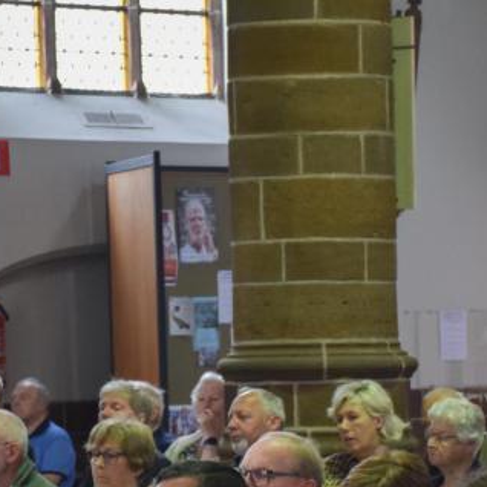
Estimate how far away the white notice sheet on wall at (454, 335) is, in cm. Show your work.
Endpoints: (452, 310), (453, 361)
Real size: about 39.8 cm
Size in the image = sqrt((453 - 452)^2 + (361 - 310)^2) = 51 px
Focal length: about 2060 px
Distance = focal length * real size / size in the image = 2060 * 39.8 / 51 = 1607.6 cm
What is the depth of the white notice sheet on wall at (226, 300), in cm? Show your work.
Endpoints: (225, 269), (225, 324)
Real size: about 38.0 cm
Size in the image = 324 - 269 = 55 px
Distance = focal length * real size / size in the image = 2060 * 38.0 / 55 = 1423.3 cm
